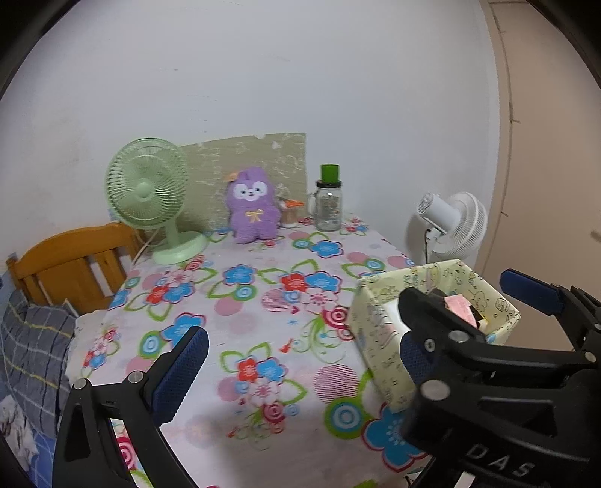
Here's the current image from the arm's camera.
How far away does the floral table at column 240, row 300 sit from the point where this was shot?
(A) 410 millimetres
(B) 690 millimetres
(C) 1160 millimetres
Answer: (A)
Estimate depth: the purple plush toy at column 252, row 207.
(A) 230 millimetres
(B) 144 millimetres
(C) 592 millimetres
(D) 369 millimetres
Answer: (C)
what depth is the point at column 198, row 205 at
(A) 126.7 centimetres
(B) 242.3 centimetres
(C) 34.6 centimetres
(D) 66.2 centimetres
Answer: (D)
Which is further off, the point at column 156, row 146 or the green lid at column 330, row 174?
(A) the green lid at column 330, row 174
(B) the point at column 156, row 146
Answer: (A)
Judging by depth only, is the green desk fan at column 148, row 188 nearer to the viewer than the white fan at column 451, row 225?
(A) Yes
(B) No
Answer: (A)
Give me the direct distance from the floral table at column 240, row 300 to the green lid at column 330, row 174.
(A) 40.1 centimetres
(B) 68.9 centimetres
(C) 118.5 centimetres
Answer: (A)
